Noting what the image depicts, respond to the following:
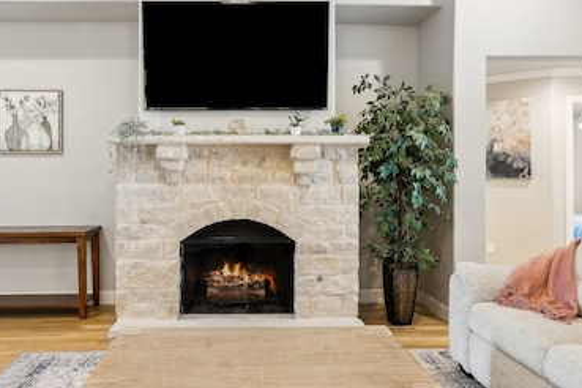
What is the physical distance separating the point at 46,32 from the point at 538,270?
4131 mm

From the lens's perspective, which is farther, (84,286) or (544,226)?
(544,226)

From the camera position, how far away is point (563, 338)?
7.96 ft

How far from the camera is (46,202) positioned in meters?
4.52

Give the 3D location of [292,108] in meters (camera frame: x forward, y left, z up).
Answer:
(4.04, 0.00, 0.64)

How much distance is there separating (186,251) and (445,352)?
1882 millimetres

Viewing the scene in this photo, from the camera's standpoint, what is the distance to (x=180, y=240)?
12.7 ft

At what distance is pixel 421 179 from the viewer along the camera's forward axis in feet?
13.5

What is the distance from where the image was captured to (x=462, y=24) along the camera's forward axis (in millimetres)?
4214

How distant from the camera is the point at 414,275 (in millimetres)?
4172

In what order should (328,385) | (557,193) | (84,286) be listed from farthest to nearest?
(557,193)
(84,286)
(328,385)

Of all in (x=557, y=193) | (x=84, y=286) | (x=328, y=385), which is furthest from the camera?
(x=557, y=193)

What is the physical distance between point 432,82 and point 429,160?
0.81m

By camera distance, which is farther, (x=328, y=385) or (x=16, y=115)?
(x=16, y=115)

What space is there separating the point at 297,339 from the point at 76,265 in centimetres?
286

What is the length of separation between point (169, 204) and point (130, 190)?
0.99ft

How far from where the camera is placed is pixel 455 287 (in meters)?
3.21

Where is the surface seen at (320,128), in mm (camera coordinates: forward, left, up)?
(4086, -214, 492)

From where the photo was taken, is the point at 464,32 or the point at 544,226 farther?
the point at 544,226

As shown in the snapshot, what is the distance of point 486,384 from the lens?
2818mm

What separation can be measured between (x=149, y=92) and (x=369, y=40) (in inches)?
81.0

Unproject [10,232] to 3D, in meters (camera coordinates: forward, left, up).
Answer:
(3.98, 2.15, -0.30)

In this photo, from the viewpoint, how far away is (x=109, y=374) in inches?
74.4
